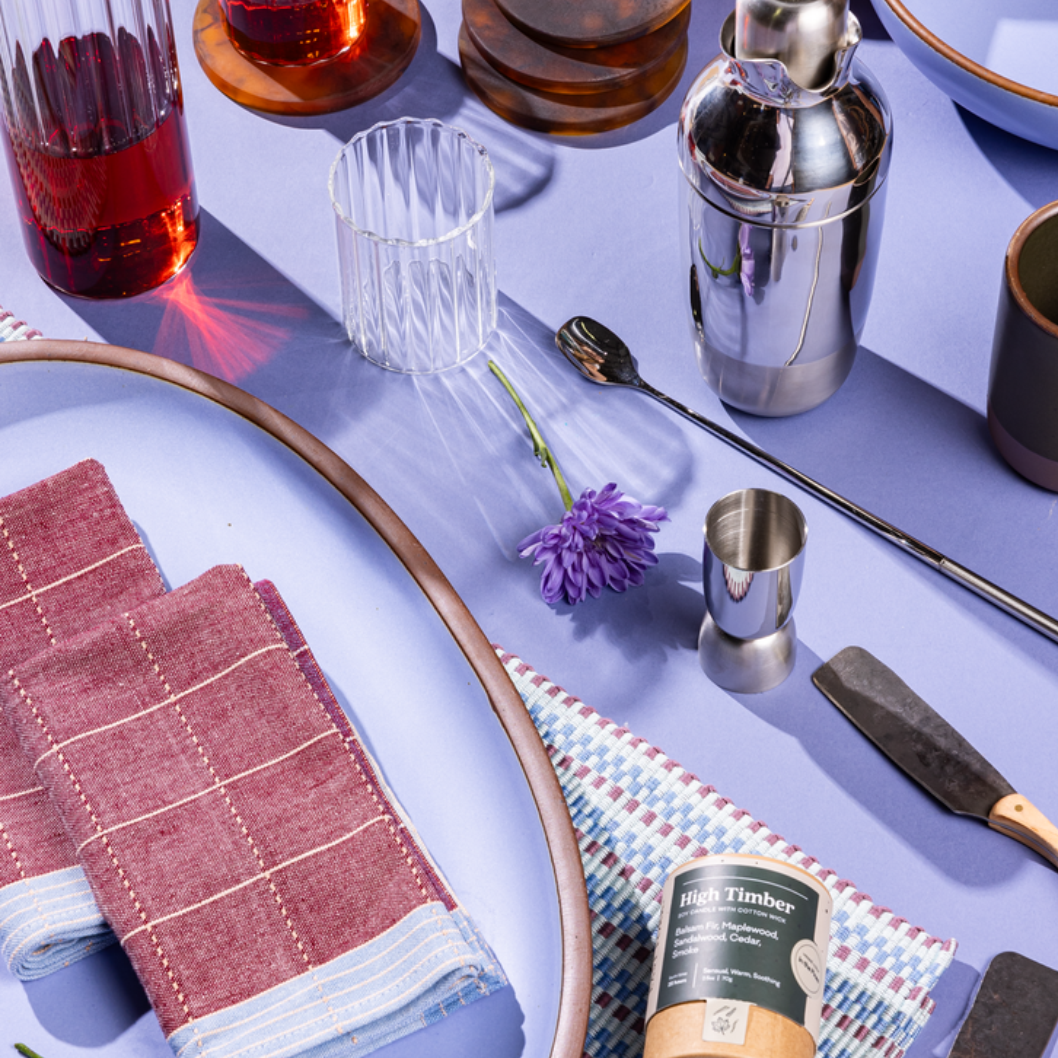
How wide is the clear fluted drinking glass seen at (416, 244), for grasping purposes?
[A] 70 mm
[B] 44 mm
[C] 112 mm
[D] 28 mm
A
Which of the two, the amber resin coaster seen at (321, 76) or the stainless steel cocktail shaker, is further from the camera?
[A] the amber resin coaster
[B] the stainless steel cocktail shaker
A
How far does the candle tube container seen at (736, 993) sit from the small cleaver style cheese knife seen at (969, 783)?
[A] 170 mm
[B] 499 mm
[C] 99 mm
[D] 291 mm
A
